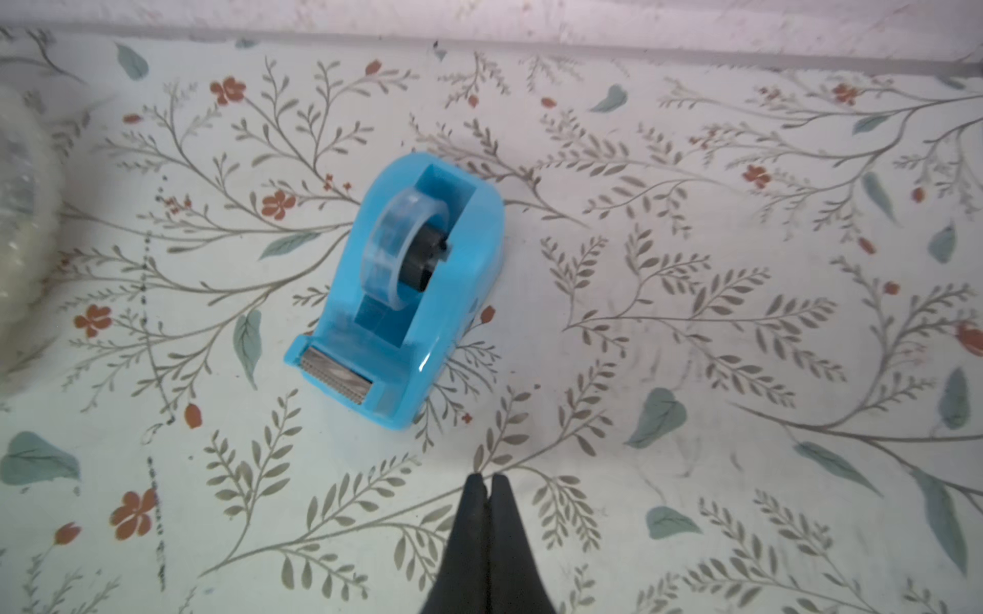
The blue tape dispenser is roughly 2.2 in across.
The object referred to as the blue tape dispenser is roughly 3.6 in long.
